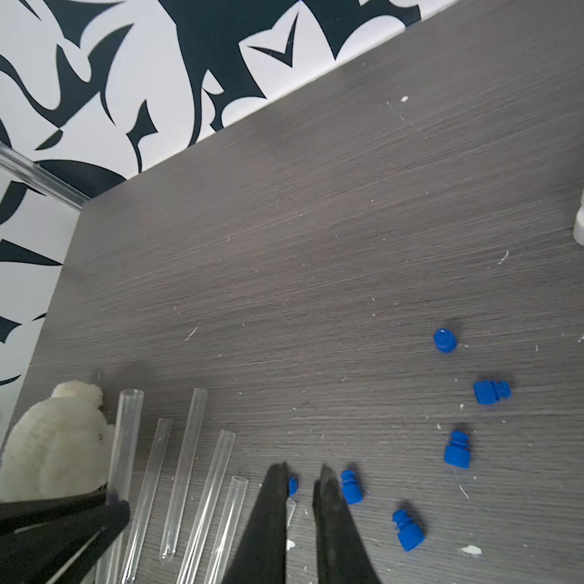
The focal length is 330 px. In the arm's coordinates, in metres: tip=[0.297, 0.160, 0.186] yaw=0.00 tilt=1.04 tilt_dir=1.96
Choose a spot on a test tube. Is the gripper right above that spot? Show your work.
Test tube: at (199, 396)
Spot straight below the gripper: (313, 481)
Offset right in the picture ≈ -0.258 m
Offset up in the picture ≈ 0.071 m
Picture right, in the arm's axes = (cos(yaw), sin(yaw)) = (cos(0.00), sin(0.00)) = (1.000, 0.000)
Picture up, in the arm's axes = (-sin(yaw), cos(yaw)) = (0.000, 1.000)
Move = offset right · picture right + offset up · picture up = -0.258 · (1.000, 0.000) + 0.071 · (0.000, 1.000) = (-0.258, 0.071) m
New position = tip + move = (0.297, 0.160) + (-0.258, 0.071) = (0.039, 0.231) m
Length of the move = √((-0.258)² + 0.071²) = 0.268 m
Lined up (within 0.02 m)? 0.268 ≥ 0.02, so no
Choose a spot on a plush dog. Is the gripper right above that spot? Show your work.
Plush dog: at (57, 451)
Spot straight below the gripper: (313, 481)
Offset right in the picture ≈ -0.342 m
Offset up in the picture ≈ 0.015 m
Picture right, in the arm's axes = (cos(yaw), sin(yaw)) = (cos(0.00), sin(0.00)) = (1.000, 0.000)
Picture up, in the arm's axes = (-sin(yaw), cos(yaw)) = (0.000, 1.000)
Move = offset right · picture right + offset up · picture up = -0.342 · (1.000, 0.000) + 0.015 · (0.000, 1.000) = (-0.342, 0.015) m
New position = tip + move = (0.297, 0.160) + (-0.342, 0.015) = (-0.045, 0.175) m
Length of the move = √((-0.342)² + 0.015²) = 0.342 m
Lined up (within 0.02 m)? 0.342 ≥ 0.02, so no
